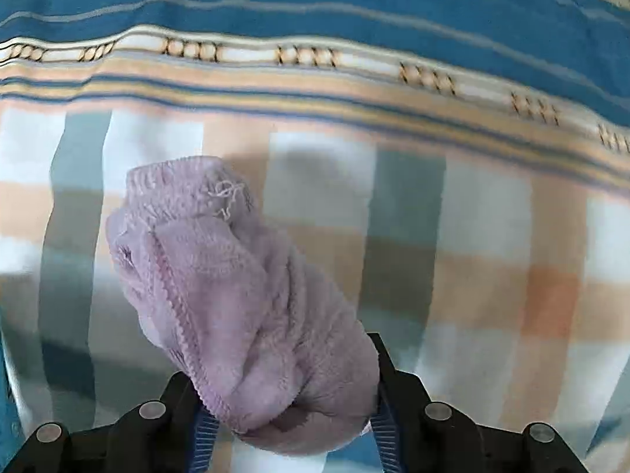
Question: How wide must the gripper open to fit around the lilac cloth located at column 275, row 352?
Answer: It's about 4.1 cm across.

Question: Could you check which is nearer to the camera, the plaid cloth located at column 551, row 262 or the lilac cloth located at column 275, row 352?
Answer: The lilac cloth is the nearer one.

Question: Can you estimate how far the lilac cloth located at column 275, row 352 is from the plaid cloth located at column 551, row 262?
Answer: My estimate is 13.5 cm.

